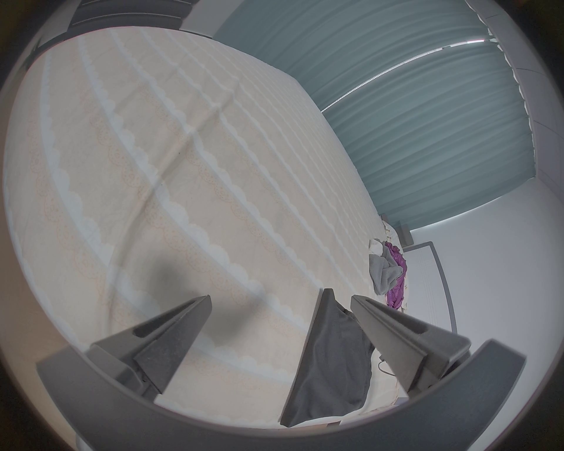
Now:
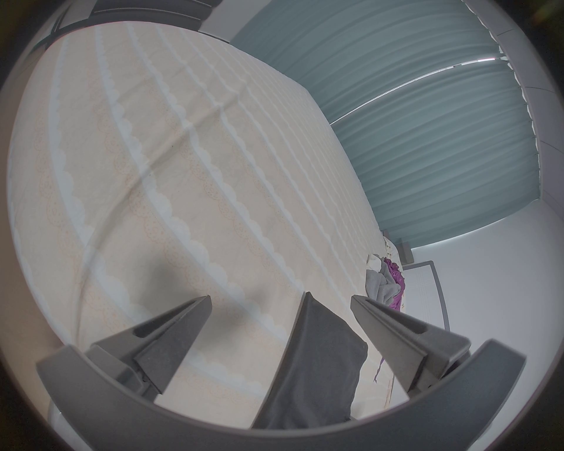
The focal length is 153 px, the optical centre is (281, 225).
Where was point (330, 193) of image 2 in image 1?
[329, 183]
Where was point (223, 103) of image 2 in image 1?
[219, 103]
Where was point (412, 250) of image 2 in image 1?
[411, 232]
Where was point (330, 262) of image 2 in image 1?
[336, 251]
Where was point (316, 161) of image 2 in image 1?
[313, 152]
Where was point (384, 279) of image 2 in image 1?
[386, 262]
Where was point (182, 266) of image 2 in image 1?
[206, 270]
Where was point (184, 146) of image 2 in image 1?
[189, 151]
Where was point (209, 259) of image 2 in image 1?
[229, 260]
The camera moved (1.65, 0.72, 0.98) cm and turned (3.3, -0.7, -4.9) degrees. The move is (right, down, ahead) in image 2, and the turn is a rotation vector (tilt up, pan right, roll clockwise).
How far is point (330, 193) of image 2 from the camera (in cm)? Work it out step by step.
Match in image 1: (329, 183)
Lens distortion: small
Without the rotation = (329, 183) rotated by (-3.3, 0.7, 4.9) degrees = (333, 196)
Disparity in x = 333 - 330 = 3 px, too small to triangulate
Depth ~ 46.0 cm
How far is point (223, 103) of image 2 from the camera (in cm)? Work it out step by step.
Match in image 1: (219, 103)
Lens distortion: too large to triangulate
Depth ~ 21.3 cm
